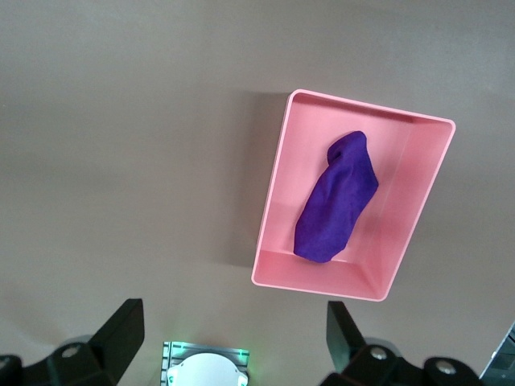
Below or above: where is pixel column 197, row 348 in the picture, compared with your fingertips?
below
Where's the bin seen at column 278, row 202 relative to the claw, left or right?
right
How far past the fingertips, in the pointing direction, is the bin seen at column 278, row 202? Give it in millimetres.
419
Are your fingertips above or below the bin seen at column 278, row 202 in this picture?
below
